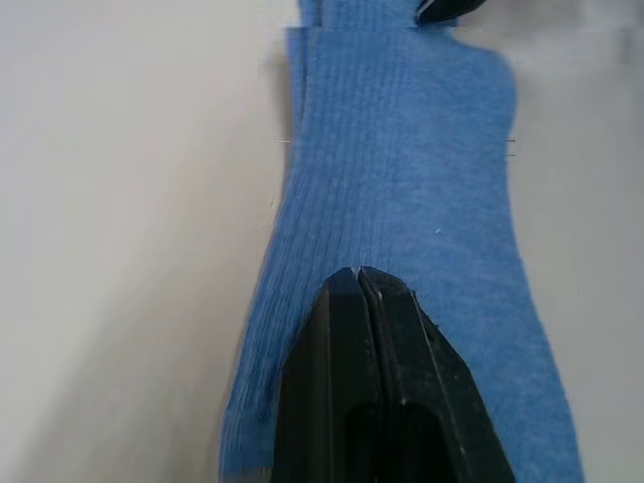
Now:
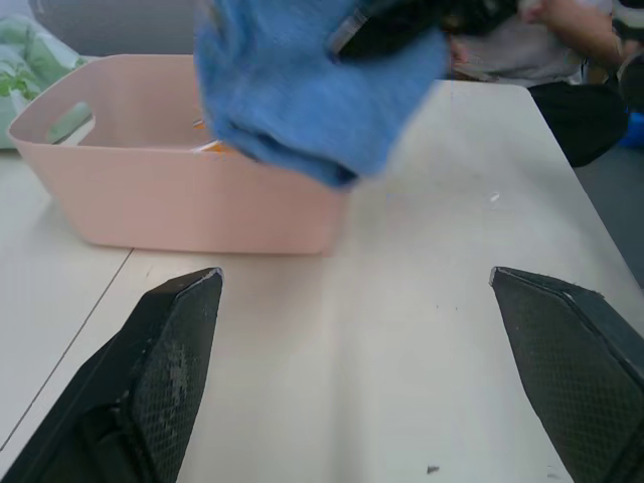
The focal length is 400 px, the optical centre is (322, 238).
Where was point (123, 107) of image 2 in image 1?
out of view
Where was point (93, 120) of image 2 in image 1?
out of view
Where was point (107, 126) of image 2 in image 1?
out of view
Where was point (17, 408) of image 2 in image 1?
out of view
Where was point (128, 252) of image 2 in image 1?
out of view
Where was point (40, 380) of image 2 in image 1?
out of view
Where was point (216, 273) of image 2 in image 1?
on the gripper
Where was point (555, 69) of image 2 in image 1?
out of view
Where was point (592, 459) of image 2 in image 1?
on the gripper
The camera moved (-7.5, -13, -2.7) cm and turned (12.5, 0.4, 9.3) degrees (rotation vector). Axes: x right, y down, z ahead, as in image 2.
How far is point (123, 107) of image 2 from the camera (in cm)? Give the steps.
In image 1: out of view, so can't triangulate
Depth ≈ 40.0 cm
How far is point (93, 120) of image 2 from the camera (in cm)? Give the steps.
In image 1: out of view, so can't triangulate
Depth ≈ 37.7 cm
